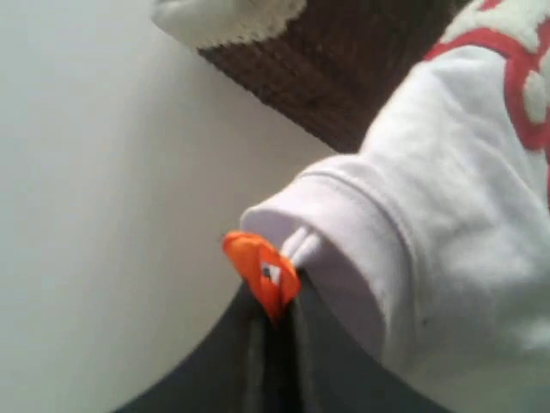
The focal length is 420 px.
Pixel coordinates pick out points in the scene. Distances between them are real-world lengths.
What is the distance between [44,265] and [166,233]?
15.3 cm

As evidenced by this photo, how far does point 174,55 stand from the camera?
21.99 inches

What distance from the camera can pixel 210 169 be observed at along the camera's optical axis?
61.4cm

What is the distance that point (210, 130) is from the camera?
602 mm

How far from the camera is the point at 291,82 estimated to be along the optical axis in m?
0.436

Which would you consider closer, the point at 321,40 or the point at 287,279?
the point at 287,279

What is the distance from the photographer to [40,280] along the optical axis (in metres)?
0.530

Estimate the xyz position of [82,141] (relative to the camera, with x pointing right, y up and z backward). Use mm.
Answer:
(-234, 56, -525)

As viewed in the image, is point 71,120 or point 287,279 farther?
point 71,120

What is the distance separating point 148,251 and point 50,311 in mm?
137

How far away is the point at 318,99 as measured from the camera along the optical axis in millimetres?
444

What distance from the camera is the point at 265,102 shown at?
1.860 feet

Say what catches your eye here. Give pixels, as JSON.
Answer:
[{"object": "orange tag", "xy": [262, 272]}]

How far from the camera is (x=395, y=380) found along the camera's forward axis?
2.65 inches

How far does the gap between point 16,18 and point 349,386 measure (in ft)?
1.777

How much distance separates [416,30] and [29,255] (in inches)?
19.64

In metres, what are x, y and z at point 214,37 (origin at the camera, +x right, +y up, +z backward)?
(-0.058, 0.147, -0.416)

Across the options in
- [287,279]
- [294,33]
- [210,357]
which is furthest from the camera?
[294,33]
